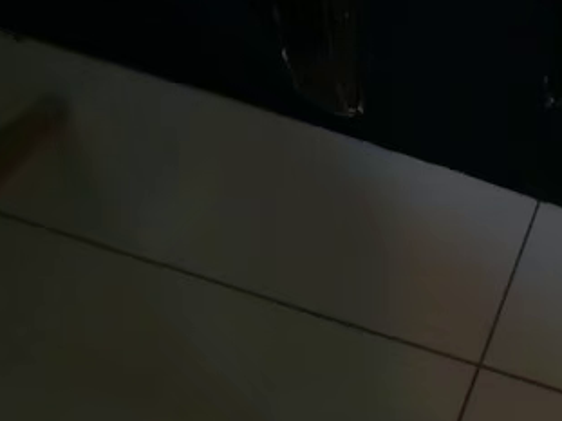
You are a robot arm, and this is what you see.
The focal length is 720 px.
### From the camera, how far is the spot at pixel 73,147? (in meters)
0.673 meters

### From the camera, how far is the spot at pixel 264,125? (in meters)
0.630 meters

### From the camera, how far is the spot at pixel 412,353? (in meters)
0.659 meters

